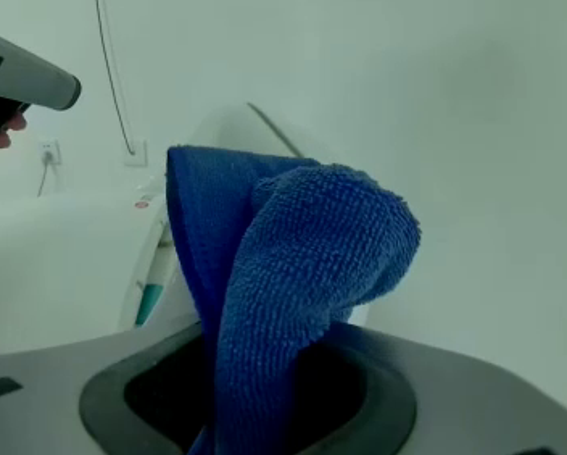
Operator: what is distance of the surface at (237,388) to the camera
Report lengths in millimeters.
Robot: 73 millimeters from the camera.
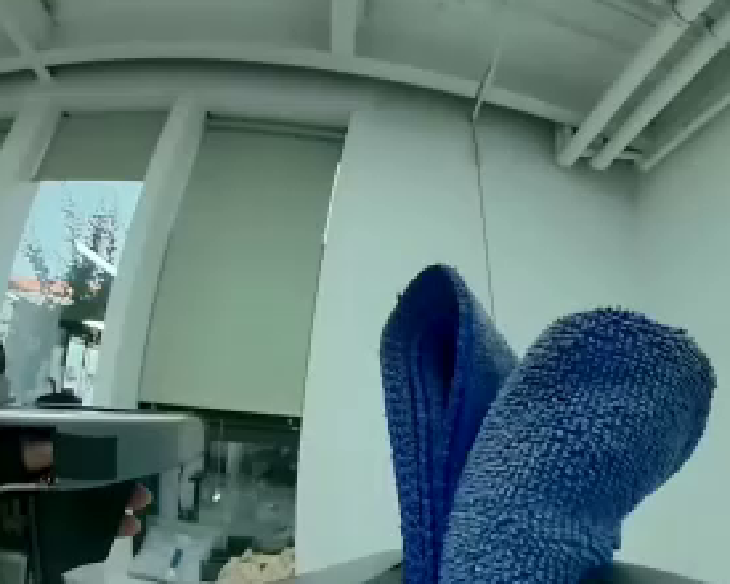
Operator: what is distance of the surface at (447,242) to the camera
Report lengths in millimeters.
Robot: 1838 millimeters from the camera.
